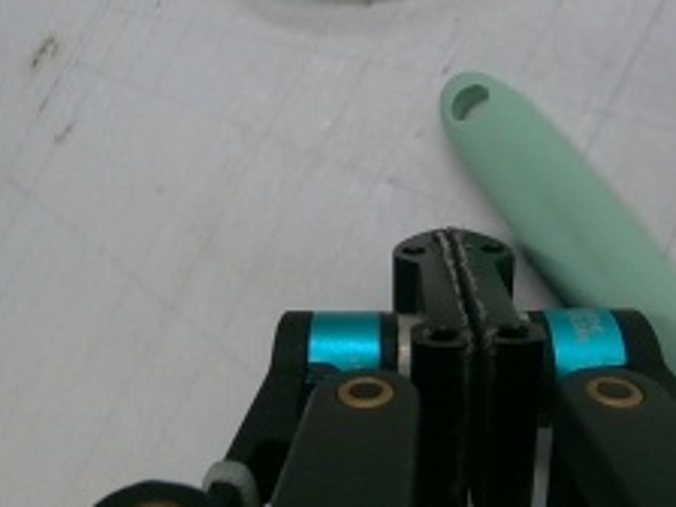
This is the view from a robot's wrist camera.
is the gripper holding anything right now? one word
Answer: No
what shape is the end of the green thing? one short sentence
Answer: The end is rounded.
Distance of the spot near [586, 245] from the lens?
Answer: 9.4 cm
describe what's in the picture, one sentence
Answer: A black gripper with shiny blue bands and its fingers together sits over a scuffed whitish surface, next to a pale green handle with a hole in its end.
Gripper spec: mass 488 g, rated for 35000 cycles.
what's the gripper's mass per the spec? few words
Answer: 488 g
